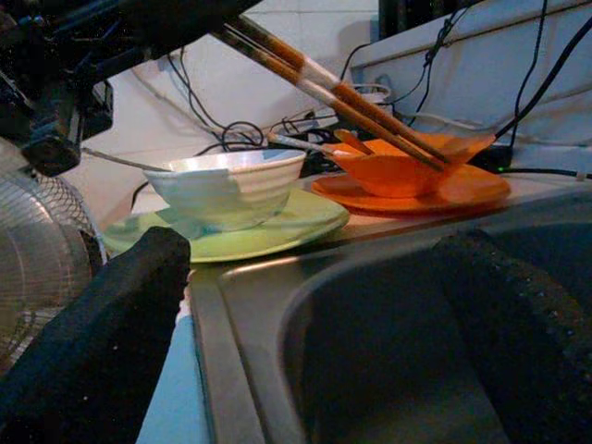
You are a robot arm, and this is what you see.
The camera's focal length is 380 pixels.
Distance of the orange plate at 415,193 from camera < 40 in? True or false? True
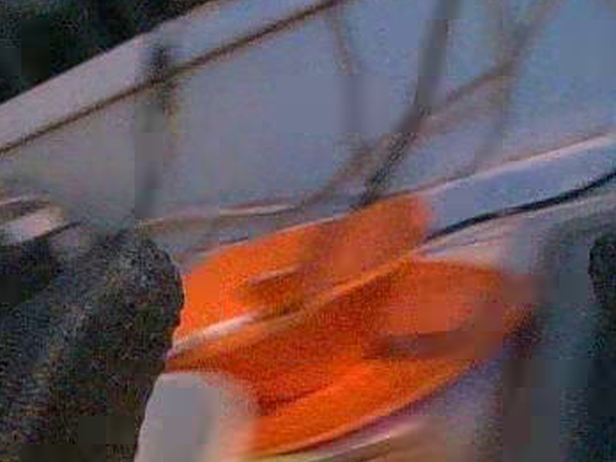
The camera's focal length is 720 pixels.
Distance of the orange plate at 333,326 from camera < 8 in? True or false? False
